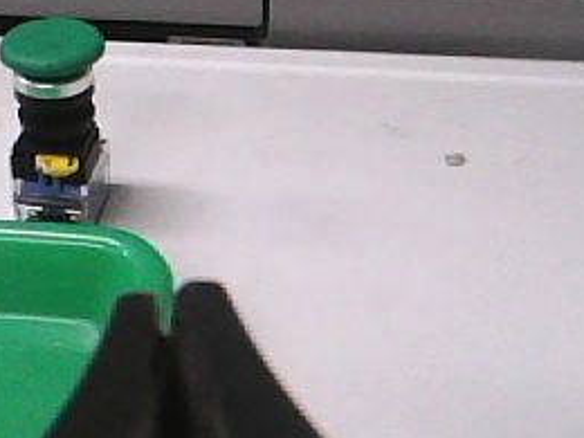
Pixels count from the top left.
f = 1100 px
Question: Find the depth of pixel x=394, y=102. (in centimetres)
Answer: 51.0

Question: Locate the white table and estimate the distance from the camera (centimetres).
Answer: x=571, y=299, 40.7 cm

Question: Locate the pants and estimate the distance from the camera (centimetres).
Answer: No pants in this image

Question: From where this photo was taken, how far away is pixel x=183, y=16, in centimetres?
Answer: 55.0

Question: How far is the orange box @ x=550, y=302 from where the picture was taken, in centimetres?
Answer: Orange box not found

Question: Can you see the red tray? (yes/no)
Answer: No

